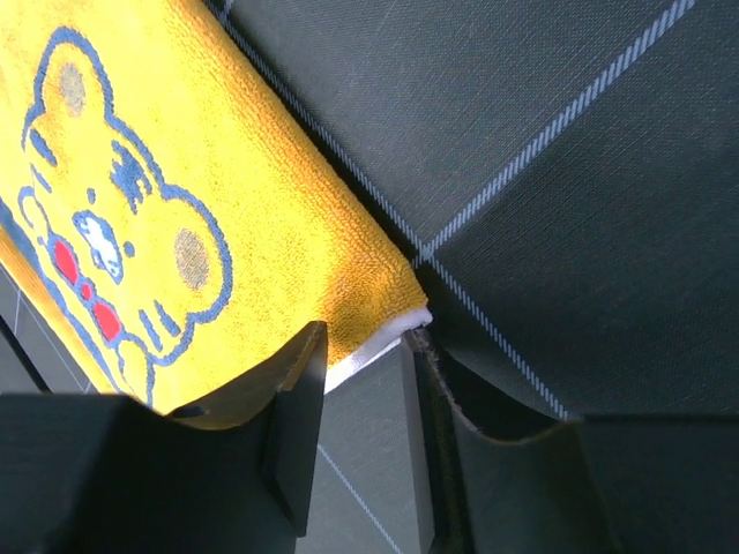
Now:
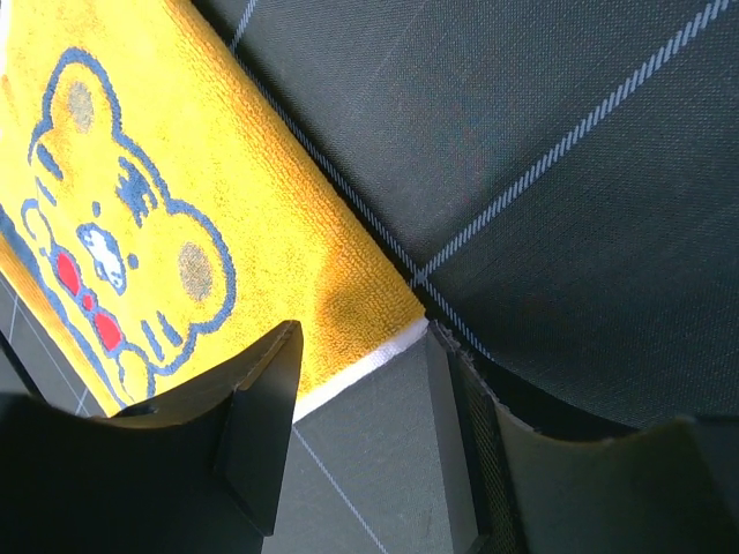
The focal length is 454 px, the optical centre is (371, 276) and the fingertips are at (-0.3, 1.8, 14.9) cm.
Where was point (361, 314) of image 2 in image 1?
[365, 299]
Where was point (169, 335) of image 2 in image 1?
[166, 324]
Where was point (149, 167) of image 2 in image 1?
[142, 151]
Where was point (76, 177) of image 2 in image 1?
[70, 162]
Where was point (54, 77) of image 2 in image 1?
[45, 59]
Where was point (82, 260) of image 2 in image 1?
[79, 248]
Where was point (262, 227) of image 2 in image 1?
[260, 212]
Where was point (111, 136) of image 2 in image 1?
[103, 119]
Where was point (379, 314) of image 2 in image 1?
[381, 299]
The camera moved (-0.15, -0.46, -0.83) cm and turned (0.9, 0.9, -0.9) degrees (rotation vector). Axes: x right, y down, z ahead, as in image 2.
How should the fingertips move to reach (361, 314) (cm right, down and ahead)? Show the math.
In image 1: (365, 299)
Lens distortion: small
Corrected for the turn = (365, 299) rotated by (-0.9, -0.9, 0.9) degrees = (357, 306)
Parallax in y = 306 - 314 = -8 px, too small to triangulate
Estimated depth ≈ 15.9 cm
Right of the camera = (x - centre x) · depth / focal length = (361 - 371) · 15.9 / 454 = -0.4 cm
Down from the camera = (y - centre y) · depth / focal length = (314 - 276) · 15.9 / 454 = 1.3 cm
From the fingertips = (right, down, depth) - fingertips = (-0.4, 1.3, 15.9) - (-0.3, 1.8, 14.9) = (-0.1, -0.5, 1.0) cm
Between the fingers? maybe
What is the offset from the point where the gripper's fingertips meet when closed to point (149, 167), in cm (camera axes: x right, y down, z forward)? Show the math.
In image 1: (142, 151)
Lens distortion: small, but there's too little parallax to triangulate reliably
Estimated depth ≈ 20.3 cm
Right of the camera = (x - centre x) · depth / focal length = (149 - 371) · 20.3 / 454 = -9.9 cm
Down from the camera = (y - centre y) · depth / focal length = (167 - 276) · 20.3 / 454 = -4.9 cm
From the fingertips = (right, down, depth) - fingertips = (-9.9, -4.9, 20.3) - (-0.3, 1.8, 14.9) = (-9.6, -6.7, 5.4) cm
Between the fingers? no
